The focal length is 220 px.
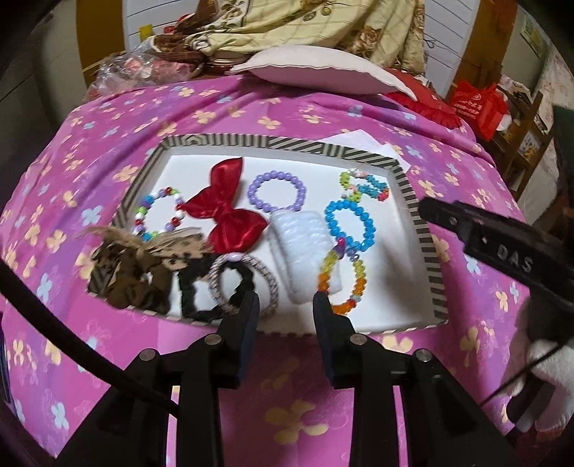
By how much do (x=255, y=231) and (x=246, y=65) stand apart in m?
0.358

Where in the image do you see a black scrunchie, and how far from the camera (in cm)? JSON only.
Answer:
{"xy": [189, 297], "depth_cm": 17.2}

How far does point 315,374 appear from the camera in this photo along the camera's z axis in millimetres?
160

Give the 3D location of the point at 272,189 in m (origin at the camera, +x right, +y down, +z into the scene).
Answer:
(-0.018, -0.061, 0.258)

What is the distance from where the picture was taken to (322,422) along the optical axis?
136mm

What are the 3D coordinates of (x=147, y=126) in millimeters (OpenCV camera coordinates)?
(-244, -201, 291)

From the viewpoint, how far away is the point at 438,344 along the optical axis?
17.8 centimetres

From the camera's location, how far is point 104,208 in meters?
0.220

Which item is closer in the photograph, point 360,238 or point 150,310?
point 150,310

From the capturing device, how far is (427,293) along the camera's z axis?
191 millimetres

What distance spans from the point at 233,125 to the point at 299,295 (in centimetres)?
30.7

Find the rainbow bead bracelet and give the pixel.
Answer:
(343, 278)

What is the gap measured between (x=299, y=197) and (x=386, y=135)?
11.41 inches

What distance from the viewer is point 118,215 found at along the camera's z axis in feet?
0.585

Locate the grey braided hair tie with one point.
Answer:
(267, 278)

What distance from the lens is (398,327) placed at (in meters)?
0.187

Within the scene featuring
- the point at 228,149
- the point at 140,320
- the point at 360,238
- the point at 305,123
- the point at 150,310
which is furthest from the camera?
the point at 305,123

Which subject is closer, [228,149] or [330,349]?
[330,349]

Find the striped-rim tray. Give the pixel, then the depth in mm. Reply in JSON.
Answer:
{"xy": [429, 259], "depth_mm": 199}

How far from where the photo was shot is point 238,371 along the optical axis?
0.221ft

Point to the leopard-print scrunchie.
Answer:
(125, 273)

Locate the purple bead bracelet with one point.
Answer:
(278, 190)

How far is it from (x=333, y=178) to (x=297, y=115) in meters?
0.192
